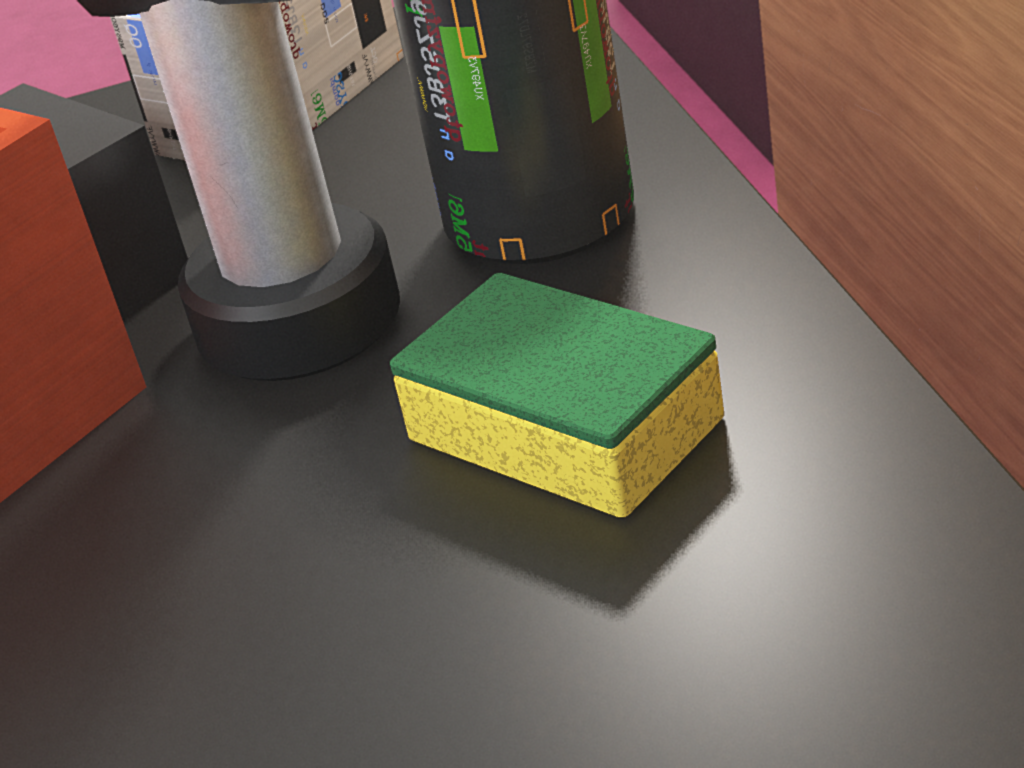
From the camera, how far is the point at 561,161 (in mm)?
681

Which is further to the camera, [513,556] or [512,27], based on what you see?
[512,27]

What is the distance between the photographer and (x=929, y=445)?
0.579 m

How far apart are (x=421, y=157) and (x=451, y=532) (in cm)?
27.0

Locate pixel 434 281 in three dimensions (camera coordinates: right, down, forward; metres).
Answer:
(-0.032, -0.042, 0.715)

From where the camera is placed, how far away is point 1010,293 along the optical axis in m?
0.811

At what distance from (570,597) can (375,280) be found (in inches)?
7.03

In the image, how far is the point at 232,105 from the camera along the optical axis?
62.1cm

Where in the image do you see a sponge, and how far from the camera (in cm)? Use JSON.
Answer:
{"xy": [561, 391], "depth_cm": 57.7}

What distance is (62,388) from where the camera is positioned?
0.652m

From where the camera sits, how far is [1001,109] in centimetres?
76.4

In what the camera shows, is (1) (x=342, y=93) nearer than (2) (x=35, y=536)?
No

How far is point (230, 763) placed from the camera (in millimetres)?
516

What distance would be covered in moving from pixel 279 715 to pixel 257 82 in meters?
0.230

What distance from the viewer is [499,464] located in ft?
1.967

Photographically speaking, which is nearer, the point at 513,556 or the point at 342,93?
the point at 513,556

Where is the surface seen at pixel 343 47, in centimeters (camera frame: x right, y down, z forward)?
(-8.3, -16.6, 85.2)

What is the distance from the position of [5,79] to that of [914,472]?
2.309 metres
